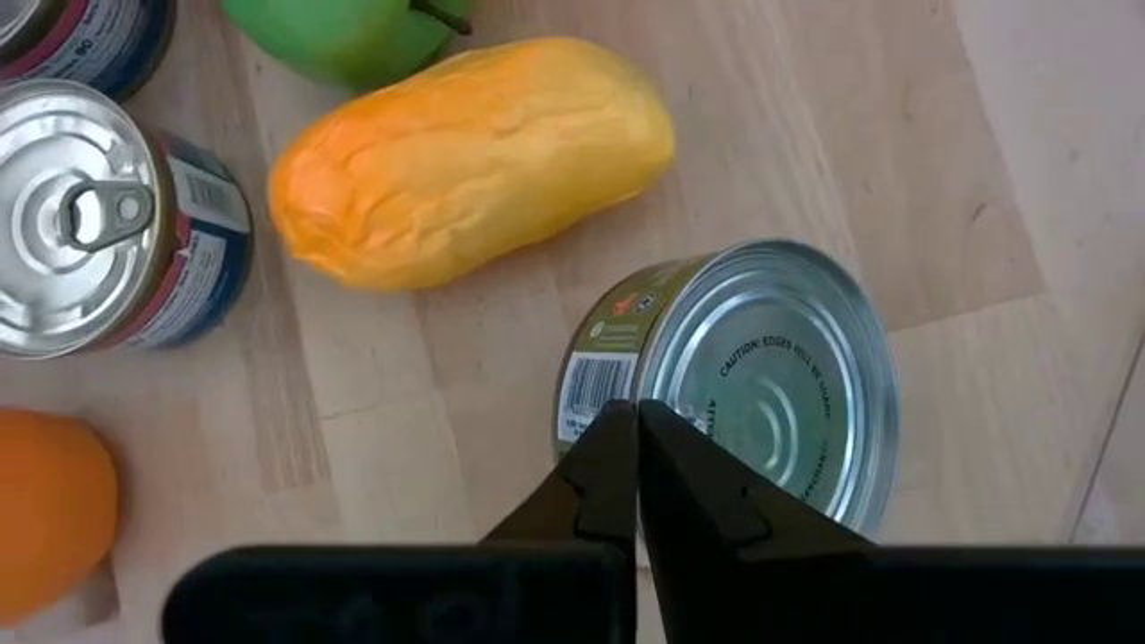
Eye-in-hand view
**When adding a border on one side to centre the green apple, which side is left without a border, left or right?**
right

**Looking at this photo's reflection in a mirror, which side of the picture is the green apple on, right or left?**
right

